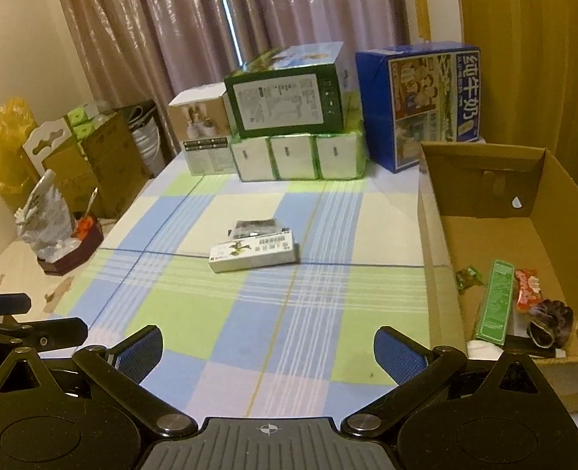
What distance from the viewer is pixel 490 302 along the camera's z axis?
0.29 m

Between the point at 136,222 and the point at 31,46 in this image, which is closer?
the point at 136,222

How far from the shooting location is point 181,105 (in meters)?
0.62

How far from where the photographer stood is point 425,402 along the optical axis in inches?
2.50

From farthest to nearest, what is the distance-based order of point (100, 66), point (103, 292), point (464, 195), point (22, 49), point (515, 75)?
point (100, 66), point (22, 49), point (515, 75), point (103, 292), point (464, 195)

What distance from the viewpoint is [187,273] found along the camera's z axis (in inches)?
19.46

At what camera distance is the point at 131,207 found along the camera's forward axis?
68.9cm

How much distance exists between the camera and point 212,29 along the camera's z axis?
1.35 m

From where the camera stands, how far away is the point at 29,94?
129.8 cm

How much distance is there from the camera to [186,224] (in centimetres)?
59.5

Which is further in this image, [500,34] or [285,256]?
[500,34]

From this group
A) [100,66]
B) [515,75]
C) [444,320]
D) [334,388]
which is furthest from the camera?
[100,66]

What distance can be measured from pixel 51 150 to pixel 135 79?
0.66 metres

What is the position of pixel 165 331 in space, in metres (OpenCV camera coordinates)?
(-0.168, 0.131, 0.409)

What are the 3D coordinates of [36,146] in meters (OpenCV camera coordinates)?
(-1.198, -0.450, 1.177)

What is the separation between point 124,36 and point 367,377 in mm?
1949

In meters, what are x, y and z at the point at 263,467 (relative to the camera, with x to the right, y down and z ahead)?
(-0.004, 0.039, 0.044)

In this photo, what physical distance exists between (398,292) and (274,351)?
17.4 centimetres

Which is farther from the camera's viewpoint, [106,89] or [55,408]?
[106,89]

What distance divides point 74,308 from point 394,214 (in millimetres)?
571

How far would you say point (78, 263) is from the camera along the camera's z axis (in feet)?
3.37

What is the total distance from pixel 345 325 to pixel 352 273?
85mm

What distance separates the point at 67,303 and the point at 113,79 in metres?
1.72
